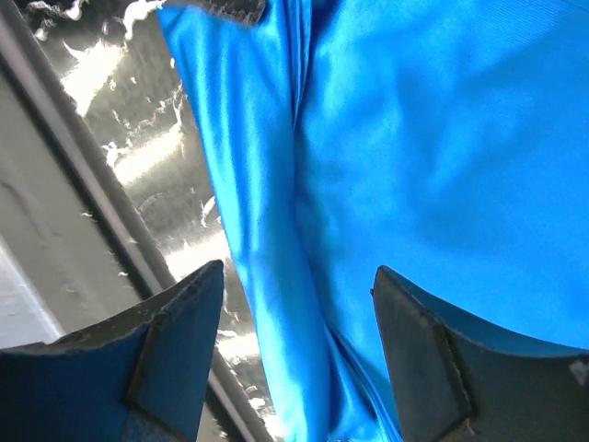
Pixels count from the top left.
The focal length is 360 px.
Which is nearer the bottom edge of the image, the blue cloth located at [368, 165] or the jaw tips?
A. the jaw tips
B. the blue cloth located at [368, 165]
A

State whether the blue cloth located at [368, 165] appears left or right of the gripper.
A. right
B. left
A

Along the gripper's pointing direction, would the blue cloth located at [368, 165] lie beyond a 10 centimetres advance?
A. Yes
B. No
B

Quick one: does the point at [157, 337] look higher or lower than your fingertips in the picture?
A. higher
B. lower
B

